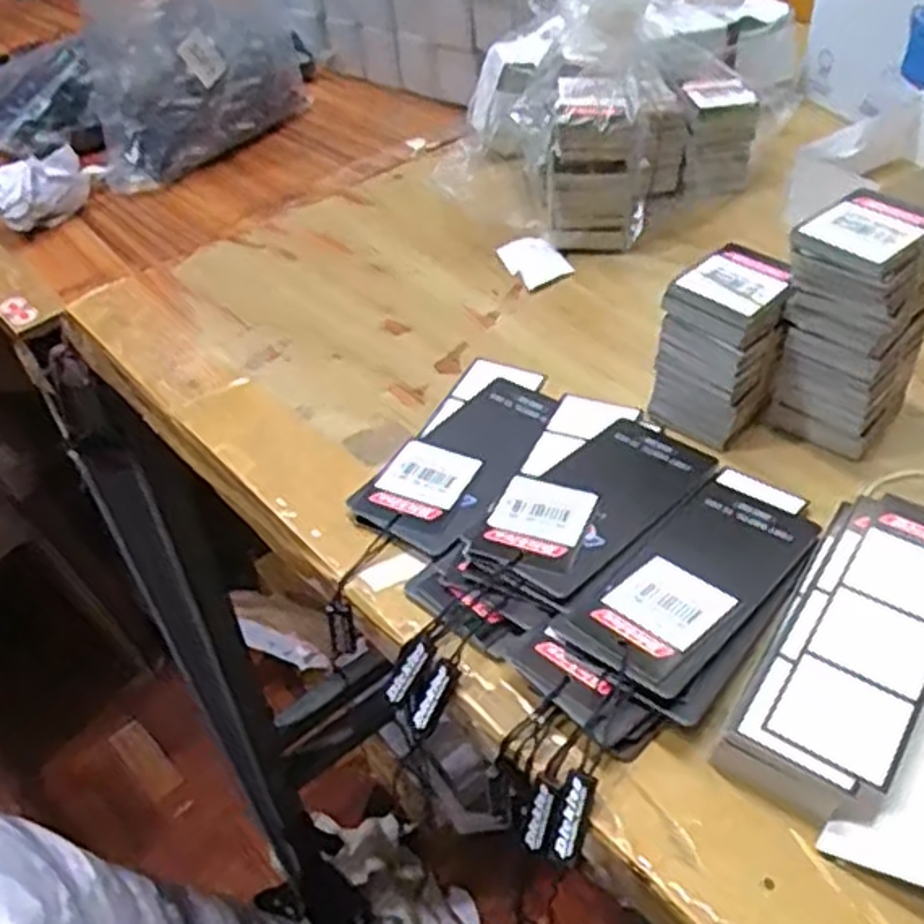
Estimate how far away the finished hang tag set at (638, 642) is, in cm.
33.3
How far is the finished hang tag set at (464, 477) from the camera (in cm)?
39.9
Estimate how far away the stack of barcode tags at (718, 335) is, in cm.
39.6
